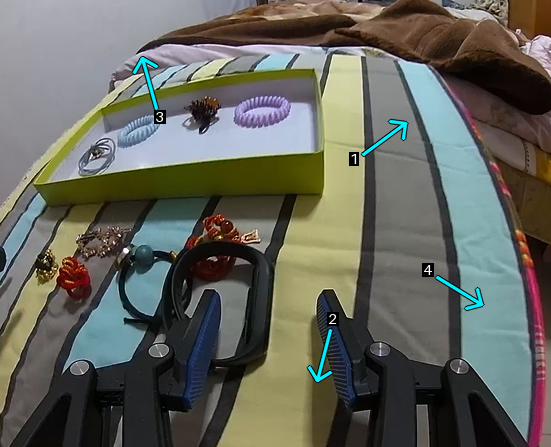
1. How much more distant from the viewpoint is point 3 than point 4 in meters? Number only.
0.518
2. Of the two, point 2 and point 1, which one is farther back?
point 1
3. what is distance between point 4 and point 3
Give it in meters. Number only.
0.889
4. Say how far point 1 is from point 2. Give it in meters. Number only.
0.224
